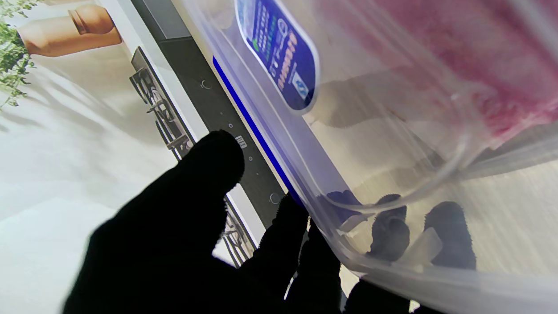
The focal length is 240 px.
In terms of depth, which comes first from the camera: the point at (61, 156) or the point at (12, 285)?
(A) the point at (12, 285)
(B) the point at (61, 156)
A
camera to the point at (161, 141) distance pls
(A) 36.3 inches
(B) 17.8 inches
B
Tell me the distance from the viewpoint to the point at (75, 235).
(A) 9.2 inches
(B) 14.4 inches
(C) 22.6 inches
B
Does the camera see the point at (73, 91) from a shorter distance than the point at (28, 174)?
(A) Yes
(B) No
B
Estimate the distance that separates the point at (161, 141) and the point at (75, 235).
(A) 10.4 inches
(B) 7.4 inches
B
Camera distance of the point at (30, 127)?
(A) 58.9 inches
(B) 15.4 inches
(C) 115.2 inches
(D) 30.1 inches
B
